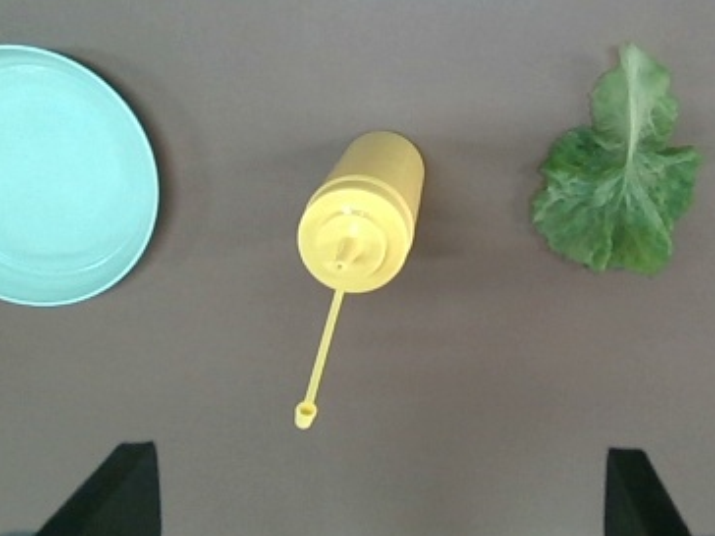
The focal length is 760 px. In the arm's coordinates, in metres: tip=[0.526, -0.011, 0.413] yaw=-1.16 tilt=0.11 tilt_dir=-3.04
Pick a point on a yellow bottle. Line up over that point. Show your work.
Yellow bottle: at (354, 234)
Spot straight below the gripper: (439, 146)
Error right in the picture ≈ -0.042 m
Error up in the picture ≈ -0.019 m
Picture right, in the arm's axes = (cos(yaw), sin(yaw)) = (cos(-1.16), sin(-1.16)) = (0.399, -0.917)
Picture up, in the arm's axes = (-sin(yaw), cos(yaw)) = (0.917, 0.399)
Move = error right * picture right + error up * picture up = -0.042 * (0.399, -0.917) + (-0.019) * (0.917, 0.399) = (-0.034, 0.031) m
Goal = tip + move = (0.526, -0.011) + (-0.034, 0.031) = (0.492, 0.020) m
Distance to move = sqrt((-0.034)^2 + 0.031^2) = 0.046 m
Lined up before the move (within 0.02 m)? 0.046 >= 0.02, so no
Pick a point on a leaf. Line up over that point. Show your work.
Leaf: at (617, 191)
Spot straight below the gripper: (439, 146)
Error right in the picture ≈ 0.130 m
Error up in the picture ≈ -0.032 m
Picture right, in the arm's axes = (cos(yaw), sin(yaw)) = (cos(-1.16), sin(-1.16)) = (0.399, -0.917)
Picture up, in the arm's axes = (-sin(yaw), cos(yaw)) = (0.917, 0.399)
Move = error right * picture right + error up * picture up = 0.130 * (0.399, -0.917) + (-0.032) * (0.917, 0.399) = (0.023, -0.132) m
Goal = tip + move = (0.526, -0.011) + (0.023, -0.132) = (0.549, -0.143) m
Distance to move = sqrt(0.023^2 + (-0.132)^2) = 0.134 m
Lined up before the move (within 0.02 m)? 0.134 >= 0.02, so no
